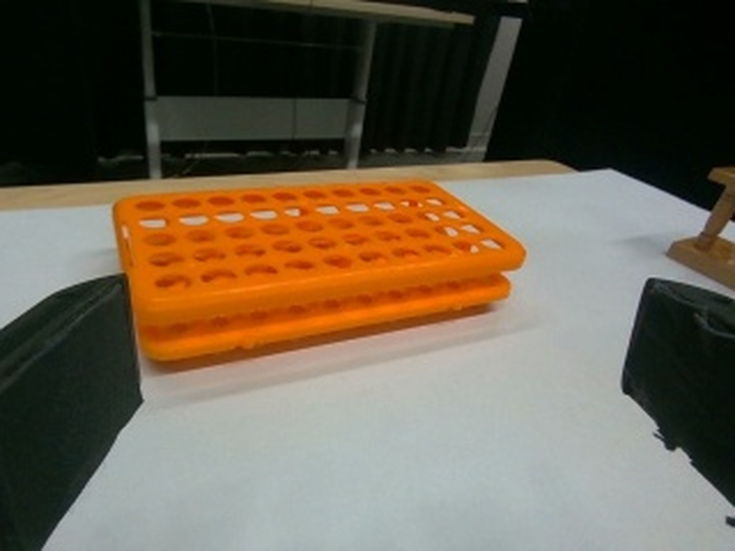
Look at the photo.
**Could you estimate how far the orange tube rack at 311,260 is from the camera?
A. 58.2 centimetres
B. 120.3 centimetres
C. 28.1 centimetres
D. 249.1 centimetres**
C

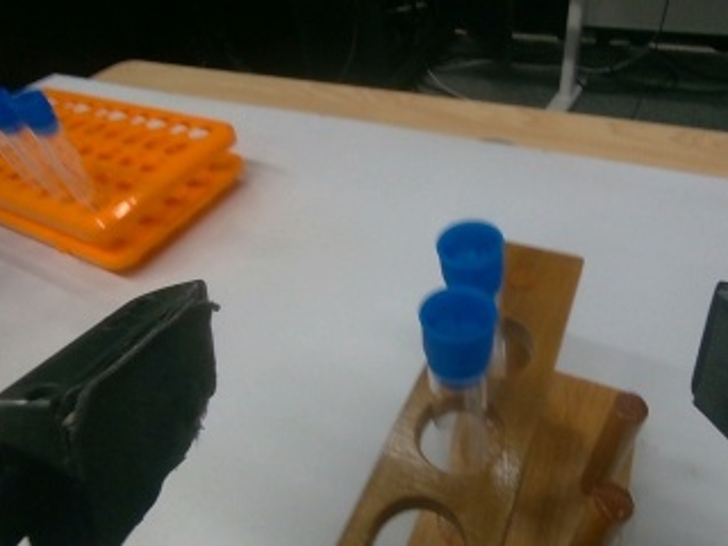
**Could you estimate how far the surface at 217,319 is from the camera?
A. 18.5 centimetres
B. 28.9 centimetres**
B

